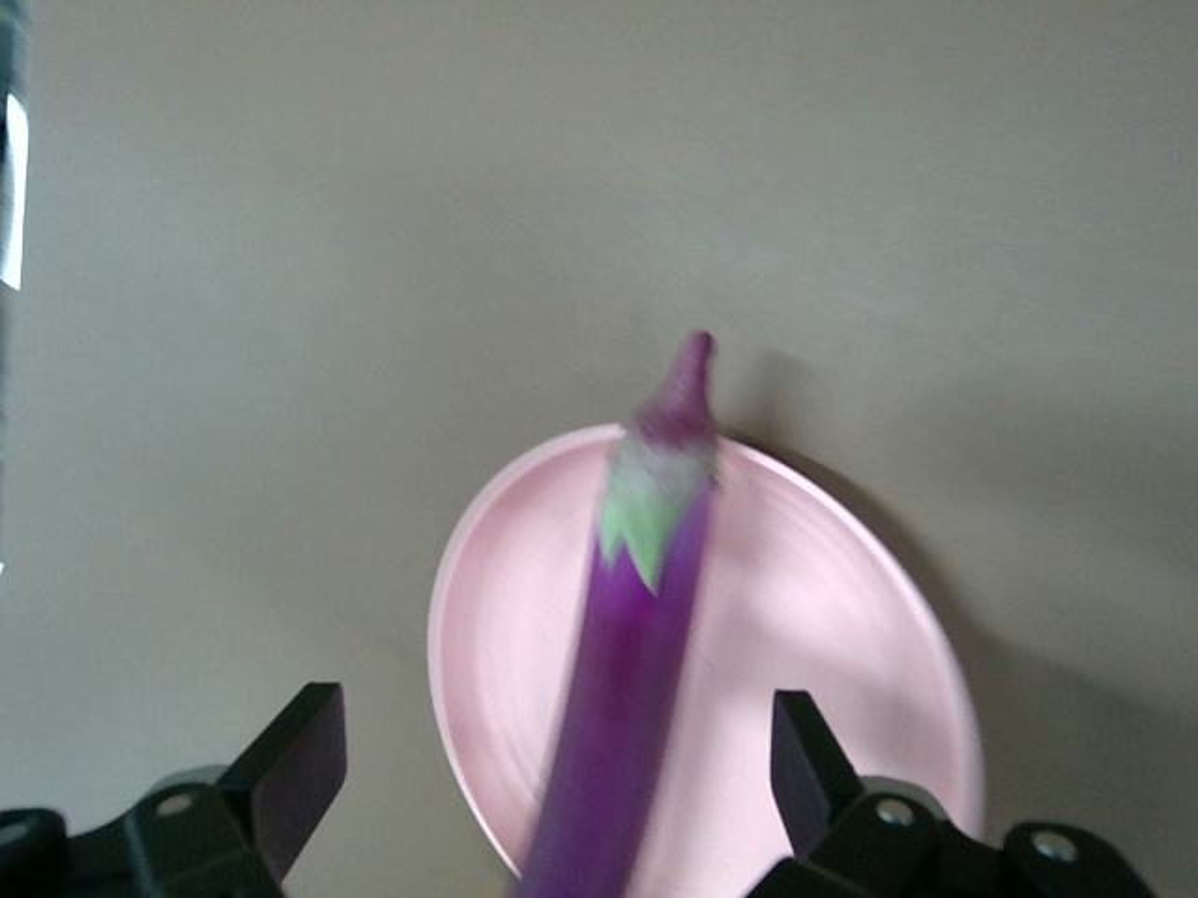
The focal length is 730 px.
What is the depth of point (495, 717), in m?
0.30
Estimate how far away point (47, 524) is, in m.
0.51
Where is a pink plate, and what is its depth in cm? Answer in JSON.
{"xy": [809, 607], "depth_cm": 23.4}
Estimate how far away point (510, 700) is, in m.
0.30
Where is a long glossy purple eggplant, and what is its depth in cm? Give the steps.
Pixel: (656, 509)
Edges: (584, 609), (687, 632)
Apparent size = sqrt((687 - 584)^2 + (632 - 609)^2) = 106 px
Real size: about 3.1 cm
Distance from the camera = focal length * real size / apparent size = 730 * 3.1 / 106 = 21.3 cm
